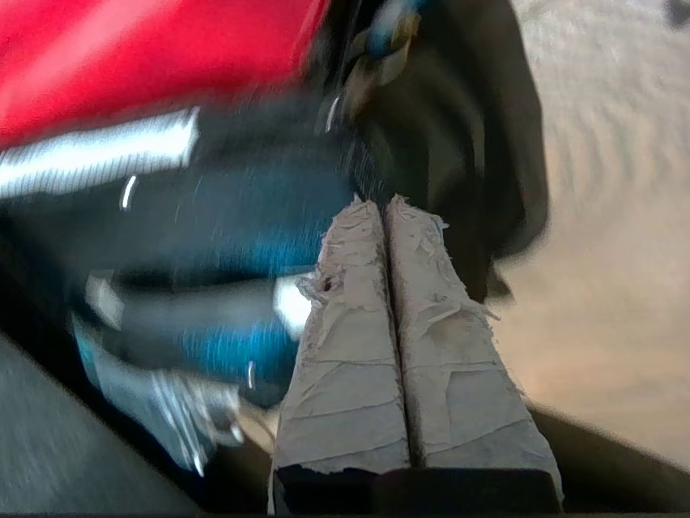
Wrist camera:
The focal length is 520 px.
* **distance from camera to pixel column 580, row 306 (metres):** 0.41
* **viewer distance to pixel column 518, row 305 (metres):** 0.43
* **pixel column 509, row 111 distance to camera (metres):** 0.34
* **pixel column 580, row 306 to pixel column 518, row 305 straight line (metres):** 0.05
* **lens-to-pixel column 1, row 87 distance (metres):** 0.33
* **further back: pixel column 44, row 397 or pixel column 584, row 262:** pixel column 44, row 397
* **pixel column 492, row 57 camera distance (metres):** 0.32
